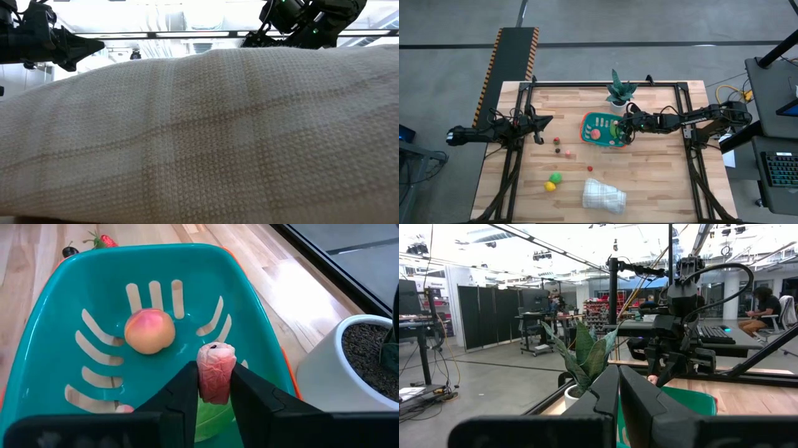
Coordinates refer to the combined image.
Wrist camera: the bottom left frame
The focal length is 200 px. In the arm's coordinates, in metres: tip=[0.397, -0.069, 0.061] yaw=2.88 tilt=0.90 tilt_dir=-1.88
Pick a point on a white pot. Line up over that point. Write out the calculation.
White pot: pixel (355, 357)
Spot straight below the gripper: (214, 370)
Gap right in the picture: about 0.125 m
Gap up in the picture: about 0.029 m
Picture right, in the arm's axes = (cos(yaw), sin(yaw)) = (cos(2.88), sin(2.88)) = (-0.966, 0.259)
Picture up, in the arm's axes = (-sin(yaw), cos(yaw)) = (-0.259, -0.966)
Move = gap right * picture right + gap up * picture up = 0.125 * (-0.966, 0.259) + 0.029 * (-0.259, -0.966) = (-0.128, 0.004) m
New position = tip + move = (0.397, -0.069) + (-0.128, 0.004) = (0.269, -0.065) m
Distance to move = sqrt((-0.128)^2 + 0.004^2) = 0.128 m
Lined up before the move (within 0.02 m)? 0.128 >= 0.02, so no
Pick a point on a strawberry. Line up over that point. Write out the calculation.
Strawberry: pixel (107, 239)
Spot straight below the gripper: (214, 370)
Gap right in the picture: about -0.142 m
Gap up in the picture: about 0.254 m
Picture right, in the arm's axes = (cos(yaw), sin(yaw)) = (cos(2.88), sin(2.88)) = (-0.966, 0.259)
Picture up, in the arm's axes = (-sin(yaw), cos(yaw)) = (-0.259, -0.966)
Move = gap right * picture right + gap up * picture up = -0.142 * (-0.966, 0.259) + 0.254 * (-0.259, -0.966) = (0.071, -0.282) m
New position = tip + move = (0.397, -0.069) + (0.071, -0.282) = (0.468, -0.351) m
Distance to move = sqrt(0.071^2 + (-0.282)^2) = 0.291 m
Lined up before the move (within 0.02 m)? 0.291 >= 0.02, so no
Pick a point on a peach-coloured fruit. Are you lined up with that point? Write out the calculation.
Peach-coloured fruit: pixel (148, 332)
Spot straight below the gripper: (214, 370)
Gap right in the picture: about -0.051 m
Gap up in the picture: about 0.067 m
Picture right, in the arm's axes = (cos(yaw), sin(yaw)) = (cos(2.88), sin(2.88)) = (-0.966, 0.259)
Picture up, in the arm's axes = (-sin(yaw), cos(yaw)) = (-0.259, -0.966)
Move = gap right * picture right + gap up * picture up = -0.051 * (-0.966, 0.259) + 0.067 * (-0.259, -0.966) = (0.032, -0.078) m
New position = tip + move = (0.397, -0.069) + (0.032, -0.078) = (0.429, -0.147) m
Distance to move = sqrt(0.032^2 + (-0.078)^2) = 0.084 m
Lined up (within 0.02 m)? 0.084 >= 0.02, so no
